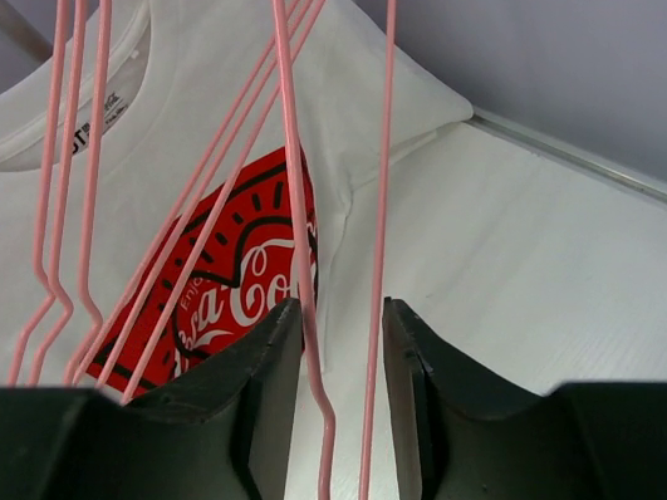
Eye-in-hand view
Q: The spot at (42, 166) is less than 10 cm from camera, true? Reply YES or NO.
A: NO.
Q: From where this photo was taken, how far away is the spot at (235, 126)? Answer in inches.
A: I'd say 14.7 in.
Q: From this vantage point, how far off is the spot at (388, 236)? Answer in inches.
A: 19.9 in from the camera.
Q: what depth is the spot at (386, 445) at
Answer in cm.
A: Maybe 6.7 cm.
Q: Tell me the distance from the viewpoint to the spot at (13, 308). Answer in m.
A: It's 0.287 m away.
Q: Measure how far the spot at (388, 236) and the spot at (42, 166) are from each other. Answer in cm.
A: Around 32.0 cm.
